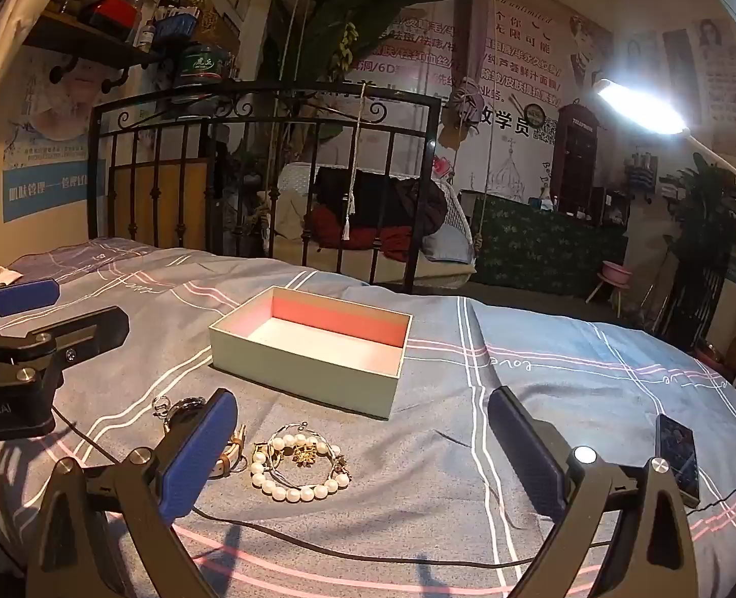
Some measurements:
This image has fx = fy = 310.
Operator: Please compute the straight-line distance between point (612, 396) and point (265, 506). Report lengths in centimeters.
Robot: 41.4
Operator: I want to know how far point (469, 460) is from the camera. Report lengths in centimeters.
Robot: 23.1
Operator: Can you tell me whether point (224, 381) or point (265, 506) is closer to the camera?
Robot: point (265, 506)
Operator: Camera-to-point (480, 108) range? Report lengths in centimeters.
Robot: 207.3
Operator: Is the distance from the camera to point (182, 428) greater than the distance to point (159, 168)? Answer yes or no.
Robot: No
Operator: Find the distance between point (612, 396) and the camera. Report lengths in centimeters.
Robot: 30.3
